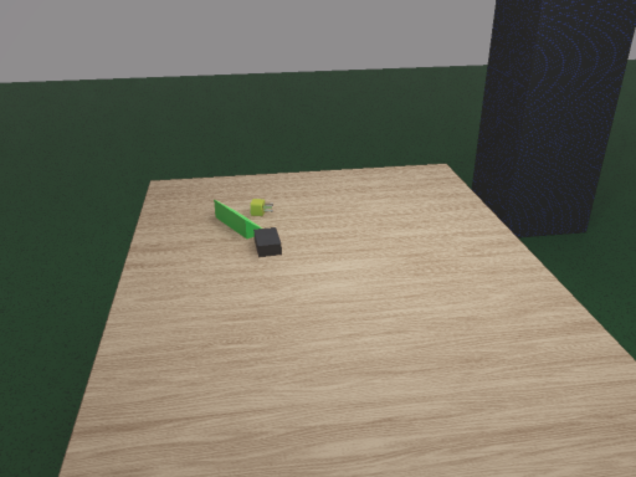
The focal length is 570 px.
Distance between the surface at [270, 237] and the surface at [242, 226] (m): 0.074 m
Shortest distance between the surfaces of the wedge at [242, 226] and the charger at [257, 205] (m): 0.010 m
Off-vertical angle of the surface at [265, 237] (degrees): 90 deg
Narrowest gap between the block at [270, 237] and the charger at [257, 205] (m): 0.096 m
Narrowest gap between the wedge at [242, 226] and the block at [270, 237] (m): 0.013 m
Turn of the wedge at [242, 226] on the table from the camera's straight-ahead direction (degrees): 38 deg
